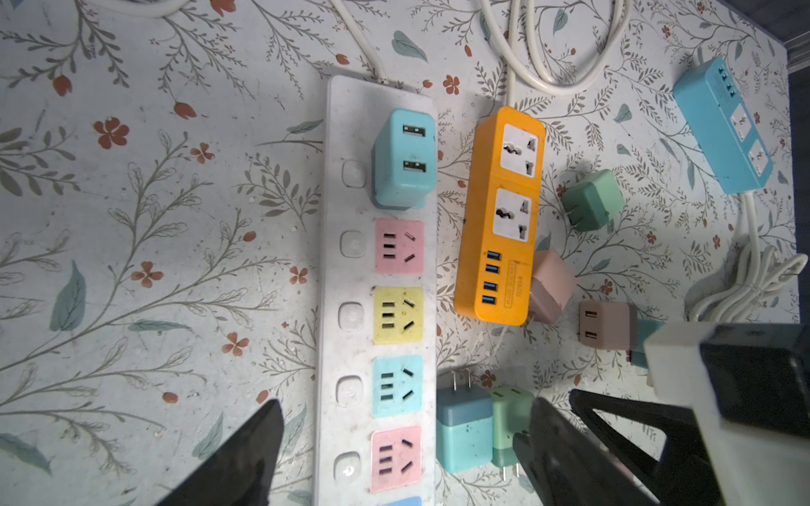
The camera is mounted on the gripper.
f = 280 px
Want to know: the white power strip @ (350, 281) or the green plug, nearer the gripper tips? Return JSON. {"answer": "white power strip"}
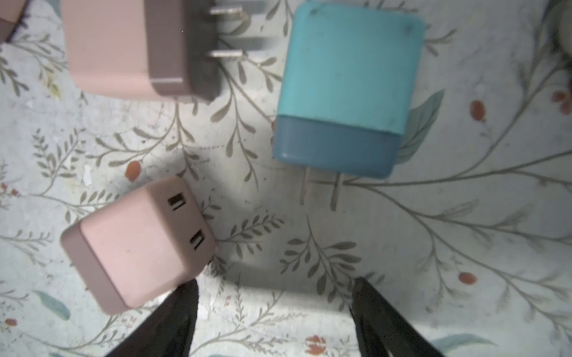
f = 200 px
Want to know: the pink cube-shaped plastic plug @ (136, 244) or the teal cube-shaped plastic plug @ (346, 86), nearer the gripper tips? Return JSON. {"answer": "pink cube-shaped plastic plug"}
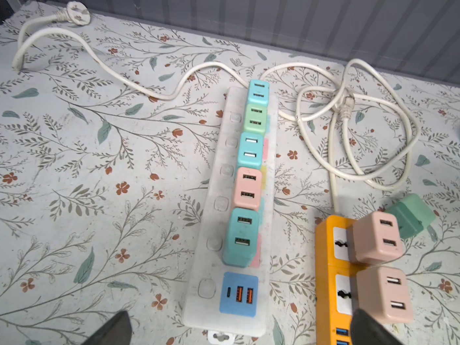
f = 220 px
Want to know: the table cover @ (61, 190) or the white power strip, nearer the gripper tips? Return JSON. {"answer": "white power strip"}
